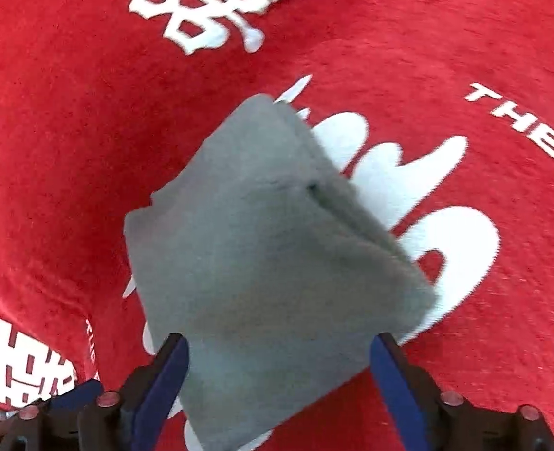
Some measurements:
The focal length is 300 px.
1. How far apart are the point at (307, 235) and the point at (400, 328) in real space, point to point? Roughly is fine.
7 cm
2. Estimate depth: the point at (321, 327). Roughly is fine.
15 cm
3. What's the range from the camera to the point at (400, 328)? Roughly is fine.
13 cm
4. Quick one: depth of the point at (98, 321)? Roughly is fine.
42 cm
